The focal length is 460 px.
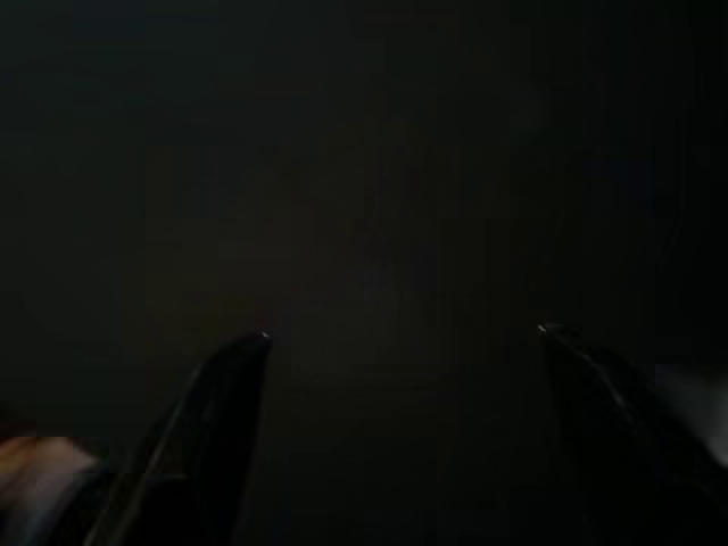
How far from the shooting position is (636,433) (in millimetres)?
77

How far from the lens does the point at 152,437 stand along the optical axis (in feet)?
0.236

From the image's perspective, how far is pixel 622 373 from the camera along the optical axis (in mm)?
75

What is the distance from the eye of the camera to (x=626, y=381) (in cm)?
7.4

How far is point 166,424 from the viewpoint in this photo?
7.3 centimetres

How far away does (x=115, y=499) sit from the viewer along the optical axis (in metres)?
0.062
